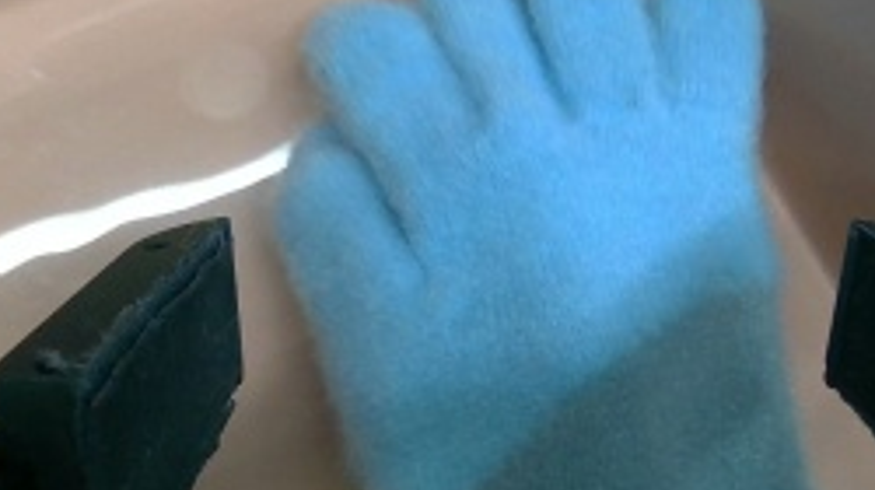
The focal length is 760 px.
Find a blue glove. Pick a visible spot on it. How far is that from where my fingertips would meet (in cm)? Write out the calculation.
Where the fingertips would meet: pixel (534, 264), depth ≈ 11.4 cm
Blue glove: pixel (551, 267), depth ≈ 11.6 cm
Forward = object depth - fingertip depth = 11.6 - 11.4 = 0.2 cm
Right of the fingertips ≈ 0.3 cm
Down from the fingertips ≈ 0.1 cm
Distance = √(forward² + right² + down²) = √(0.2² + 0.3² + 0.1²) = 0.4 cm
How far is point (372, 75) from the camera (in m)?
0.13
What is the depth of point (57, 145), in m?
0.14
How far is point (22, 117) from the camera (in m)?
0.14
